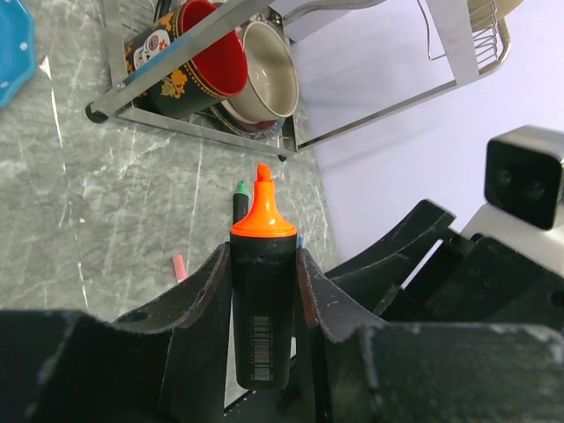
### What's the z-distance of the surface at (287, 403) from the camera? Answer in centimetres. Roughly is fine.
53

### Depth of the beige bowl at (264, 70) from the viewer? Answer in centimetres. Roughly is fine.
58

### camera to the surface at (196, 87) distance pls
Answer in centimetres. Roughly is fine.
36

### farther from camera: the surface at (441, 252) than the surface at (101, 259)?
No.

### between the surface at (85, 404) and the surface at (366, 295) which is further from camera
surface at (366, 295)

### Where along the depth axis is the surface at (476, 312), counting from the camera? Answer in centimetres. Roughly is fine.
16

